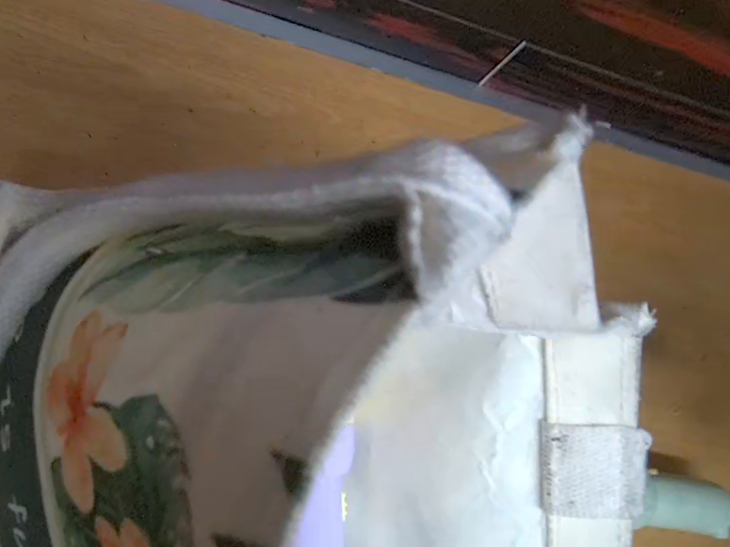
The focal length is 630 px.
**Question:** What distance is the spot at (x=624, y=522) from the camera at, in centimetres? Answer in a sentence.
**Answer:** Along the camera's viewing axis, the spot at (x=624, y=522) is 27.4 centimetres out.

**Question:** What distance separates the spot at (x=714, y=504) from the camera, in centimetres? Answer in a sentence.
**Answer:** The spot at (x=714, y=504) appears at a camera distance of 52.5 centimetres.

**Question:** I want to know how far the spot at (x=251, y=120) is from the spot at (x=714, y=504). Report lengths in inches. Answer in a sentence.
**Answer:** The distance separating the spot at (x=251, y=120) and the spot at (x=714, y=504) is roughly 16.8 inches.

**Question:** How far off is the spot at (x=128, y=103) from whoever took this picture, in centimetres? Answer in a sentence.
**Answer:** From the viewpoint of this photo, the spot at (x=128, y=103) is 42.1 centimetres away.

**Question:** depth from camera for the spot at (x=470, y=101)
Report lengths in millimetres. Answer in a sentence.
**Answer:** The z-distance from the camera to the spot at (x=470, y=101) is 610 millimetres.

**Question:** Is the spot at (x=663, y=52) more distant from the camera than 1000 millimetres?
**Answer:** no

